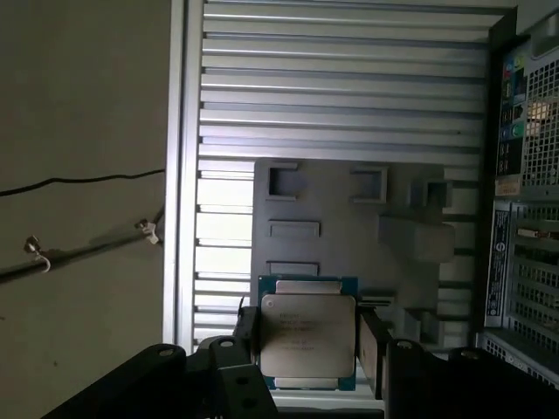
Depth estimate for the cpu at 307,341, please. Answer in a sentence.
Its depth is about 155 mm.
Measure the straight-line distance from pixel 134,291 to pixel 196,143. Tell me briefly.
Roughly 1013 mm in a straight line.
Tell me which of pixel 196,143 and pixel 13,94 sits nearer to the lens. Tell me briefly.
Looks like pixel 196,143.
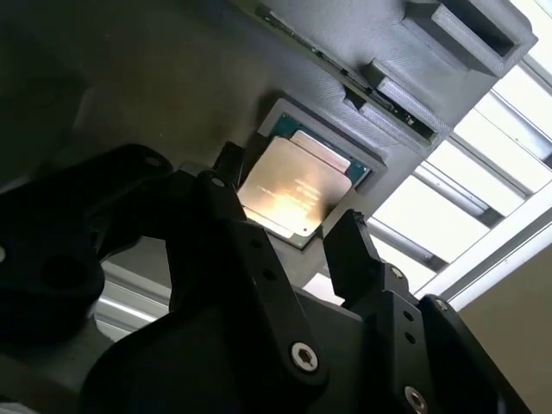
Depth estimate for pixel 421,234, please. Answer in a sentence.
Its depth is about 192 mm.
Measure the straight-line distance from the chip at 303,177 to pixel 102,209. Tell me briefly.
Roughly 88 mm in a straight line.
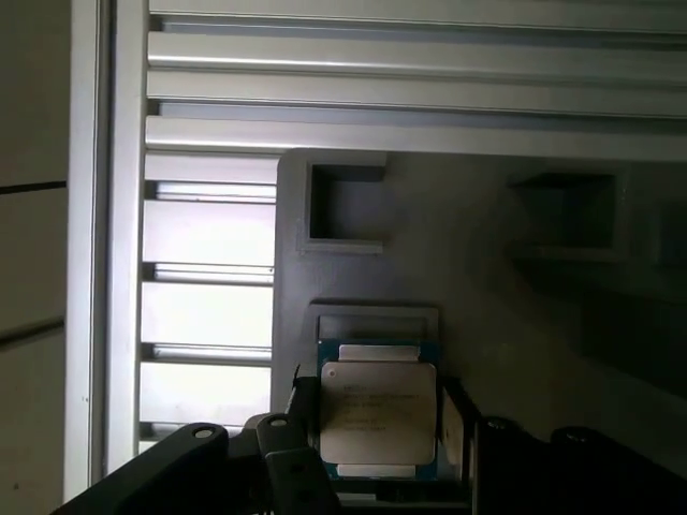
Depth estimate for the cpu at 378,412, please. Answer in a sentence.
Its depth is about 153 mm.
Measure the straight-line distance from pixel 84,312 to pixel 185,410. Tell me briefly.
Roughly 68 mm in a straight line.
